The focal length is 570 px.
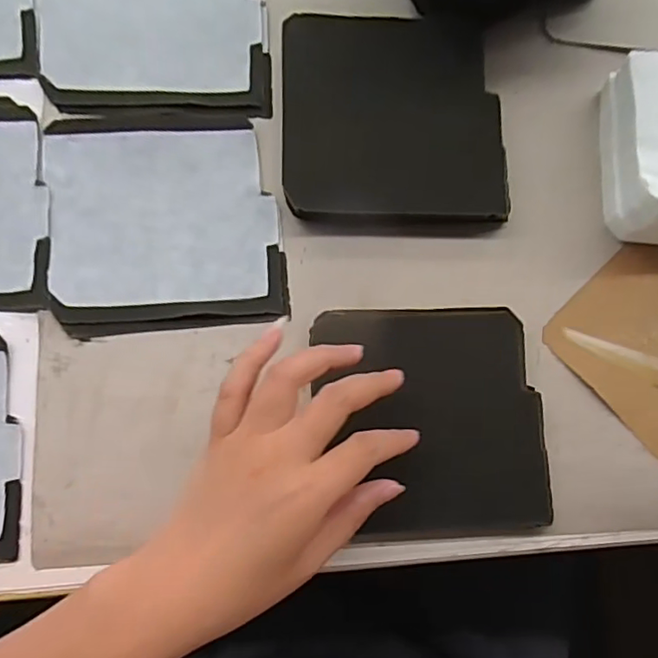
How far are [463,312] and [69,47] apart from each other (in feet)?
0.978

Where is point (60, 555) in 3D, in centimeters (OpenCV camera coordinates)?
(-14.9, 12.8, 32.4)

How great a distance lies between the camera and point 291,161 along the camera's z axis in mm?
369

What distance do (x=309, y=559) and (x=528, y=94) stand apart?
32.9cm

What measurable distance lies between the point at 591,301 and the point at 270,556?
10.04 inches

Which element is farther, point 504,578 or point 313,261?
point 504,578

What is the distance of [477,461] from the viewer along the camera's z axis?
1.105 feet

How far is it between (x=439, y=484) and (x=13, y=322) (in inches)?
10.63

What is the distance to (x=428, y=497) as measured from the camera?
0.336m

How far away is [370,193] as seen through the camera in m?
0.373

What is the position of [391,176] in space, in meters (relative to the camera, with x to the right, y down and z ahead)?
(0.042, -0.093, 0.373)

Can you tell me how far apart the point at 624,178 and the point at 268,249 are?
0.224m

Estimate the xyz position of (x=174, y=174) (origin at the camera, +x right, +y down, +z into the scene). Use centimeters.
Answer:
(-9.3, -9.3, 38.6)

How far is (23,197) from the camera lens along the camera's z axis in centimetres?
37.8

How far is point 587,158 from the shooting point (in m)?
0.386

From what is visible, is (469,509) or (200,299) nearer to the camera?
(469,509)

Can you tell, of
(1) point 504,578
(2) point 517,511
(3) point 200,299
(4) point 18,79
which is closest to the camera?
(2) point 517,511

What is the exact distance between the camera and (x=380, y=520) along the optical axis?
0.332 meters

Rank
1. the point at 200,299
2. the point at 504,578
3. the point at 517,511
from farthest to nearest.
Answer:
the point at 504,578 → the point at 200,299 → the point at 517,511

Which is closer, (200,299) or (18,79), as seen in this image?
(200,299)

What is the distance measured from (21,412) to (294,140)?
22.7cm

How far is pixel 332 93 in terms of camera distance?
1.254 feet

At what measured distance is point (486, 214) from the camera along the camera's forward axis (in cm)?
36.2
